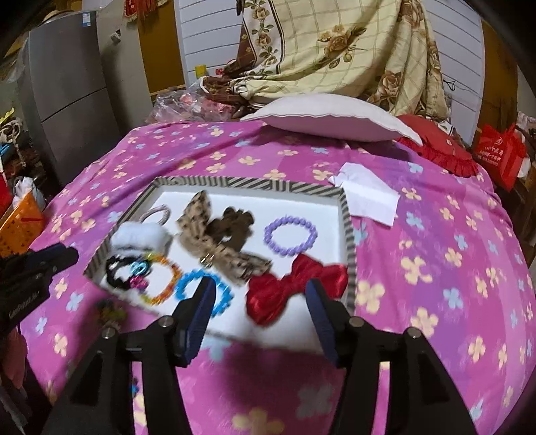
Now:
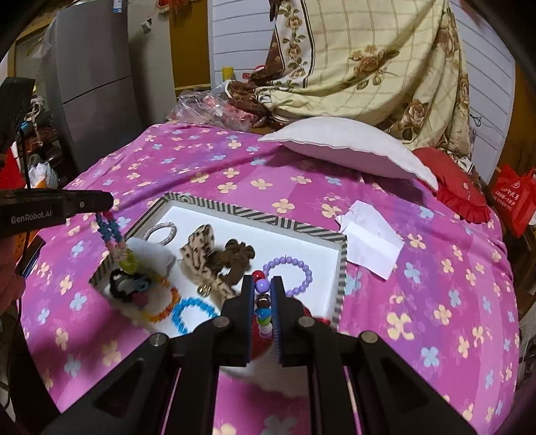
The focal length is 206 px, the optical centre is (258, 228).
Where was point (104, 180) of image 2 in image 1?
[90, 185]
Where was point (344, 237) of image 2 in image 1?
[341, 190]
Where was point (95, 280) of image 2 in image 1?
[91, 273]
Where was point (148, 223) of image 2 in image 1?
[140, 209]
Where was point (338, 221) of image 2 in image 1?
[331, 181]
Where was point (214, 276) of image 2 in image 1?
[215, 244]
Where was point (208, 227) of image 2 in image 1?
[203, 193]
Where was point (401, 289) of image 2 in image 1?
[407, 235]
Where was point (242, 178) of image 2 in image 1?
[229, 158]
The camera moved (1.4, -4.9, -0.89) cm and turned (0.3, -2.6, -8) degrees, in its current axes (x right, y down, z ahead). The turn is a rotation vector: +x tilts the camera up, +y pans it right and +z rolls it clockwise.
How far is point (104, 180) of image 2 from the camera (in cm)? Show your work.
In image 1: (90, 185)
Lens distortion: too large to triangulate
Estimated depth ~ 48.9 cm
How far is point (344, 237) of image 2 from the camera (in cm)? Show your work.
In image 1: (341, 190)
Lens distortion: too large to triangulate
Estimated depth ~ 28.2 cm
